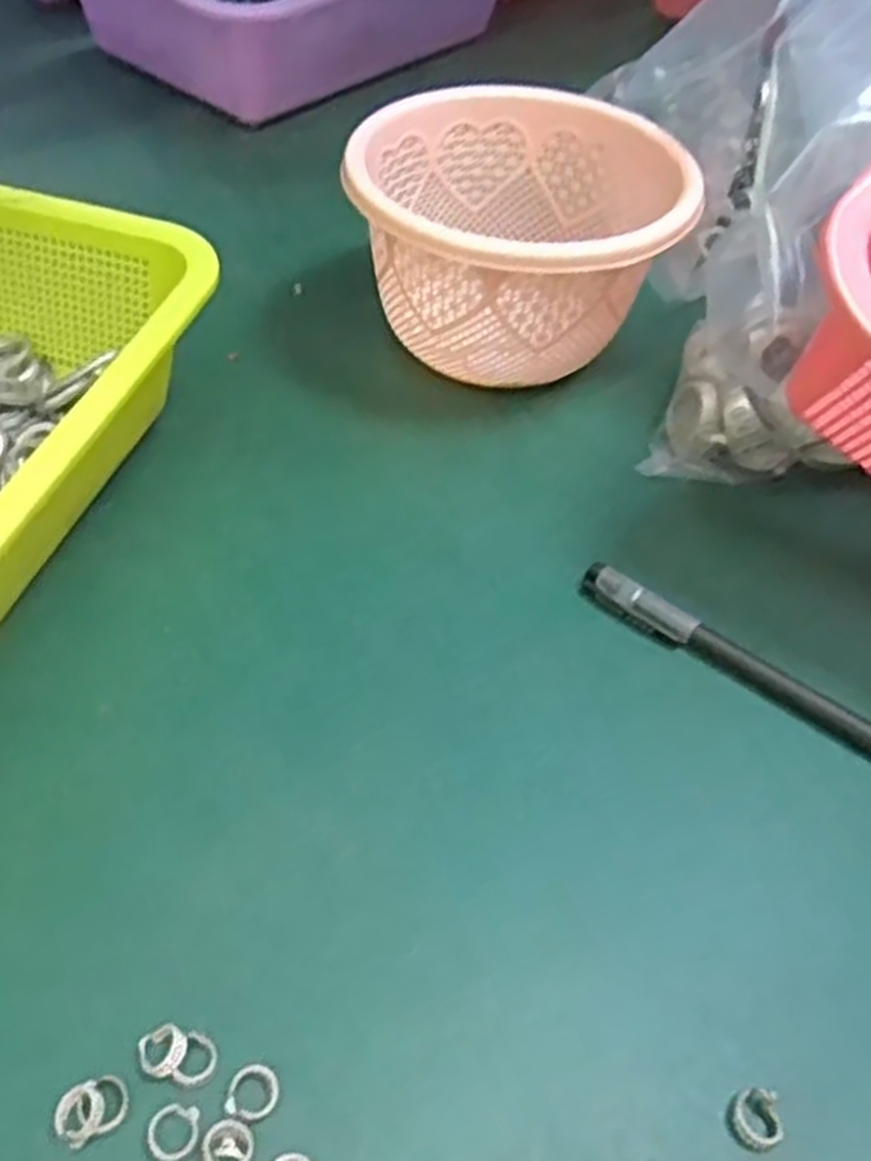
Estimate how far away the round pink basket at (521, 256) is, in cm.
43.9
